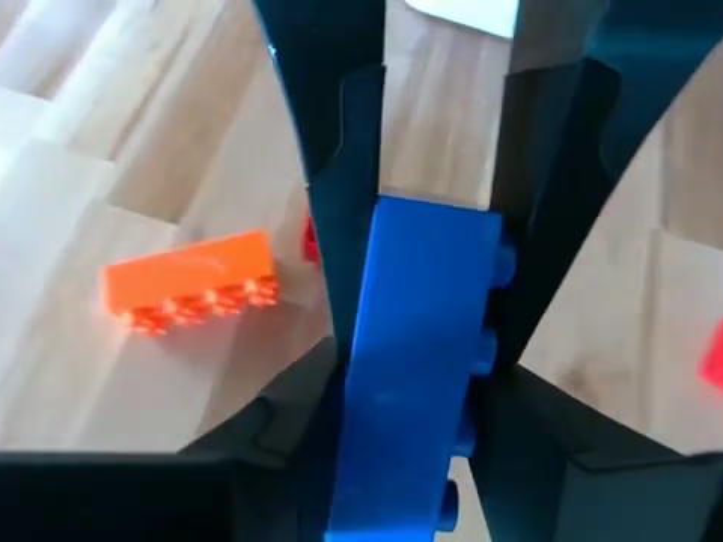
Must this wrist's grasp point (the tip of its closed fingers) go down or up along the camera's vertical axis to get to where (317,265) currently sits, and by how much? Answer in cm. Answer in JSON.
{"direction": "up", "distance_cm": 2.2}

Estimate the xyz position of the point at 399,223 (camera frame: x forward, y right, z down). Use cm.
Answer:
(7.7, 0.6, -0.7)

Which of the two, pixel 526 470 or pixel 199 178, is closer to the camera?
pixel 526 470

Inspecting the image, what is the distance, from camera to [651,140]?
0.250m

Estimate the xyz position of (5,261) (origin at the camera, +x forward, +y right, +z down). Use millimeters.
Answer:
(215, -159, -4)

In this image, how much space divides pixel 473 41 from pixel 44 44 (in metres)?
0.227

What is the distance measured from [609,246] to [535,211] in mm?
175

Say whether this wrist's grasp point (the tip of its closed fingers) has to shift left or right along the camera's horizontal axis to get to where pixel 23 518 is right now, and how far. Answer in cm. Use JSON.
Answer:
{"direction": "left", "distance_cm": 3.5}

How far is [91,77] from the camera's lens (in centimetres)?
24.8

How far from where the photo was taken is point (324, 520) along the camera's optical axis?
8.0cm

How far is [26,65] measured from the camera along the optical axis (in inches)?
9.76

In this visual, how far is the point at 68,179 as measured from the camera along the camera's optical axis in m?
0.228

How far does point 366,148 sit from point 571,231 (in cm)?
3.5

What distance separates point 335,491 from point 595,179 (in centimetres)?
6.6

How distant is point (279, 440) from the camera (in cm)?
6.2

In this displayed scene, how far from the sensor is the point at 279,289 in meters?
0.213

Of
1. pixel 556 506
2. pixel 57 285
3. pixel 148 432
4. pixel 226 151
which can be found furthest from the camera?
pixel 226 151

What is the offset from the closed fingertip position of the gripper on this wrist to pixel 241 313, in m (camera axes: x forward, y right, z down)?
(0.098, -0.061, -0.002)

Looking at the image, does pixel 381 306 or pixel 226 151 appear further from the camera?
pixel 226 151

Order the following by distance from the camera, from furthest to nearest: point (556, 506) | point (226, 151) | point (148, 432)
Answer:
point (226, 151)
point (148, 432)
point (556, 506)

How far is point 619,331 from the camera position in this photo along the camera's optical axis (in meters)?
0.213

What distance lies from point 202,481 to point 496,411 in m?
0.056

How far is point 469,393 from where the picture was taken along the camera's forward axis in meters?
0.089

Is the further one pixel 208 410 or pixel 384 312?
pixel 208 410

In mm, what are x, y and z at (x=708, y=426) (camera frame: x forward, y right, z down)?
(201, 145, 65)

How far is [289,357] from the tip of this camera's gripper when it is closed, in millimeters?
104

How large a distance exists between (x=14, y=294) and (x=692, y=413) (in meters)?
0.295
